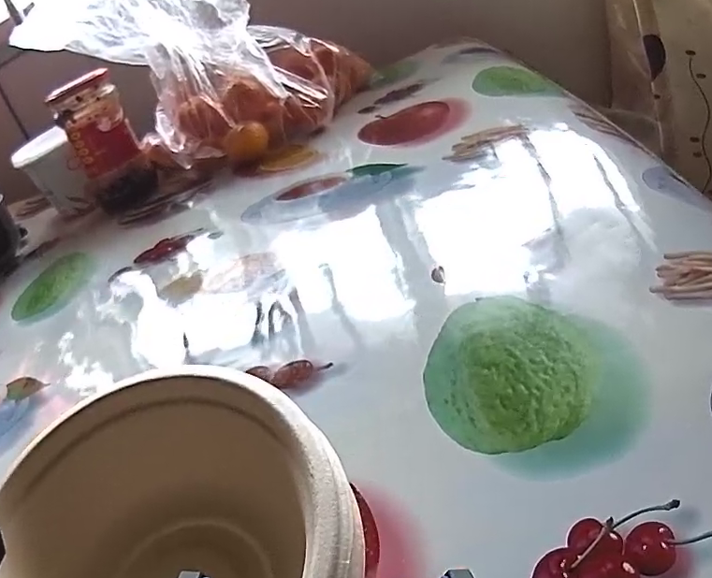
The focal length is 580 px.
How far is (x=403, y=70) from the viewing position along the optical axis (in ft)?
2.04

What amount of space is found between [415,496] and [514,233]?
0.17m

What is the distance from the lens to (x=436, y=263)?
0.31 meters

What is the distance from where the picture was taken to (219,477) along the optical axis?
183mm

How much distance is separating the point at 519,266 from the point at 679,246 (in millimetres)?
85

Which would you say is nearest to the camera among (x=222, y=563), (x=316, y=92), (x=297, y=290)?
(x=222, y=563)

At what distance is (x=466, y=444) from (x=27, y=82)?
81.4 cm

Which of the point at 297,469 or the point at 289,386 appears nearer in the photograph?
the point at 297,469

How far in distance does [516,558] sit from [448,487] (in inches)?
1.52

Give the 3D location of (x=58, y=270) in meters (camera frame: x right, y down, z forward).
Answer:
(-0.257, -0.028, 0.460)

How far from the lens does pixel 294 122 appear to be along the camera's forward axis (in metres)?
0.51

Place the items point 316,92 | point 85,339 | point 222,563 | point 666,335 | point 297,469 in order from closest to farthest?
point 297,469
point 222,563
point 666,335
point 85,339
point 316,92

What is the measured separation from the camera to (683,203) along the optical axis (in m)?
0.29

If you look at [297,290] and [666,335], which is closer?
[666,335]

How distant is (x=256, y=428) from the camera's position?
0.552 feet

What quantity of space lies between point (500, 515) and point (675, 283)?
0.14m

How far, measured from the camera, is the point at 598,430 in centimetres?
19.5

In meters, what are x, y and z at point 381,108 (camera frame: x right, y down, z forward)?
(0.026, -0.179, 0.546)

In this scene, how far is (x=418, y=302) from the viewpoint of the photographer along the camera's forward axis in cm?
28.5

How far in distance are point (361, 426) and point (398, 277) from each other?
0.10 meters

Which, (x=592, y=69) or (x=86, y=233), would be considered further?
(x=592, y=69)

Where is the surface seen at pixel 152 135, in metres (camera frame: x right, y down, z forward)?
(-0.209, -0.174, 0.578)

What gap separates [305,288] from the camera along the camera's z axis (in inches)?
12.67
